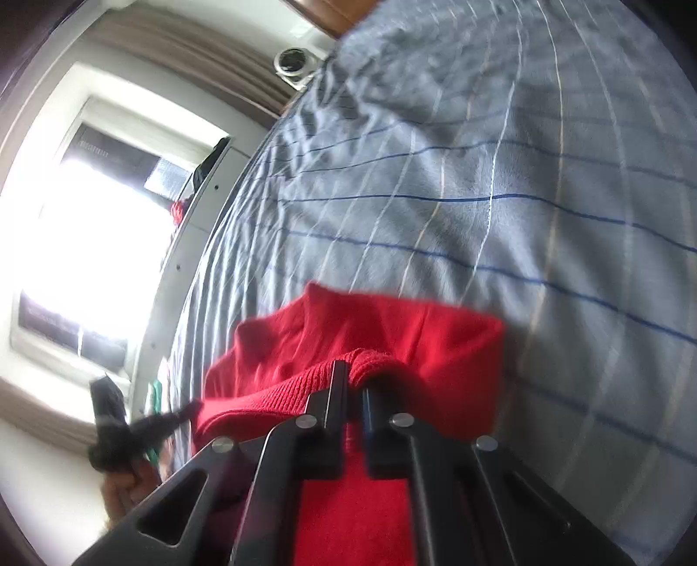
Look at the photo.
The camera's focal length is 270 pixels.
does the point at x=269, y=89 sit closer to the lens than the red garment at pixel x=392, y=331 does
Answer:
No
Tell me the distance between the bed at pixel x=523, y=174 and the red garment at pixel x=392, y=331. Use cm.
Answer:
13.6
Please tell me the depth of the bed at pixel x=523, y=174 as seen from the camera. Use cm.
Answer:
13.4
